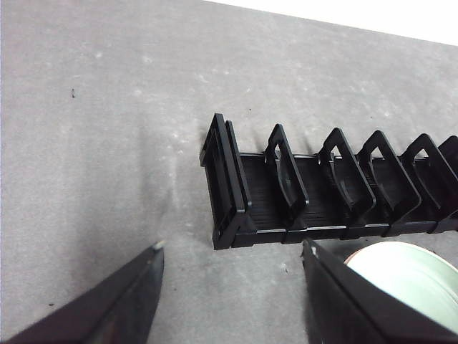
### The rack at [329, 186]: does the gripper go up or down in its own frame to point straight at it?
down

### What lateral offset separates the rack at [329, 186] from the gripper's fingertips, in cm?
12.1 to the right

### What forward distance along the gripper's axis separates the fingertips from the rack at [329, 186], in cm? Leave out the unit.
28.1

